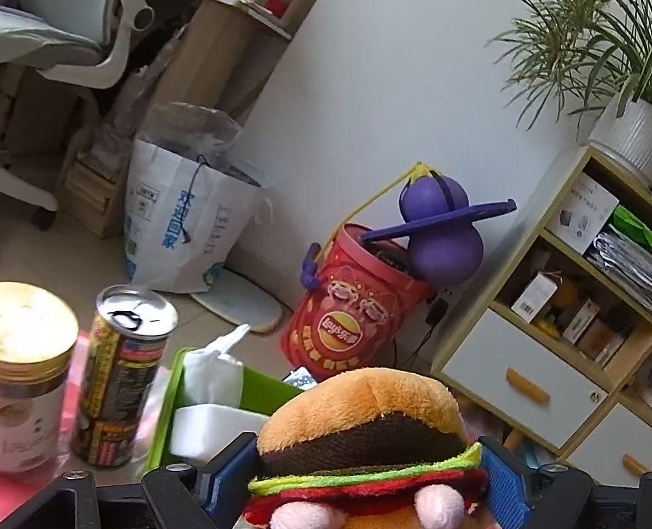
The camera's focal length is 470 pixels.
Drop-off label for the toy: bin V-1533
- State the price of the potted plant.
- Can't tell from the photo.
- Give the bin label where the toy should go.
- V-1533
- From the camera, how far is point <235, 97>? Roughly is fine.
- 54 inches
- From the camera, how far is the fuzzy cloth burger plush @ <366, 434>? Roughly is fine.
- 5 inches
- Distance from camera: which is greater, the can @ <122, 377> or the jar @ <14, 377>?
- the can
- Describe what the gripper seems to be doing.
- Holding or grasping a plush toy.
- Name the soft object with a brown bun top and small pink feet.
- A plush burger toy.
